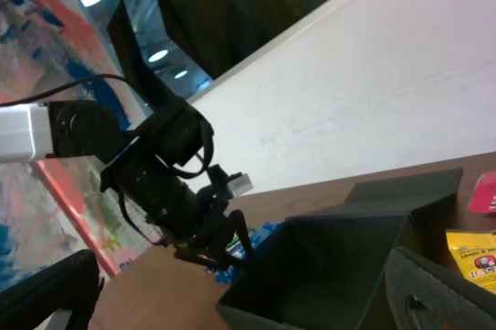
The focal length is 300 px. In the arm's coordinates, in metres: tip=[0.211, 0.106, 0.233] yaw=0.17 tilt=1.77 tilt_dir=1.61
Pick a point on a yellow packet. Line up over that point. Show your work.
Yellow packet: at (492, 253)
Where the gripper would land: below the image
Offset right in the image ~ 0.171 m
Offset up in the image ~ 0.187 m
Image right, in the arm's axes = (cos(yaw), sin(yaw)) = (cos(0.17), sin(0.17)) = (0.986, 0.169)
Image up, in the arm's axes = (-sin(yaw), cos(yaw)) = (-0.169, 0.986)
Move = offset right * image right + offset up * image up = 0.171 * (0.986, 0.169) + 0.187 * (-0.169, 0.986) = (0.137, 0.213) m
New position = tip + move = (0.211, 0.106) + (0.137, 0.213) = (0.348, 0.319) m
Distance to move = sqrt(0.137**2 + 0.213**2) = 0.253 m
Lined up to begin with (within 0.02 m)? 0.253 >= 0.02, so no
